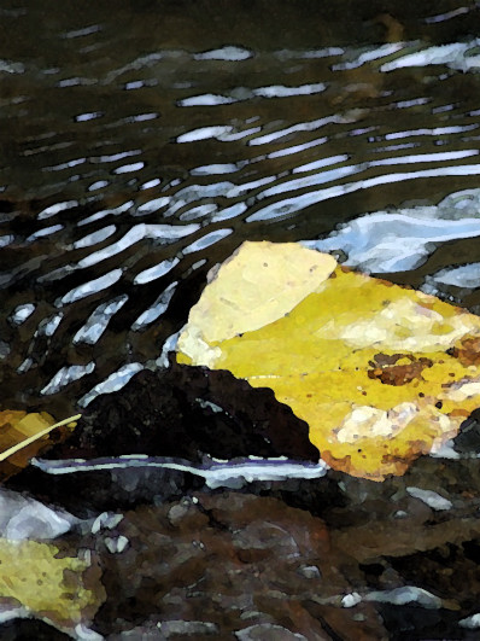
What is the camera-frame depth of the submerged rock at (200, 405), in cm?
120.3
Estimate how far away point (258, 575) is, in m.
1.190
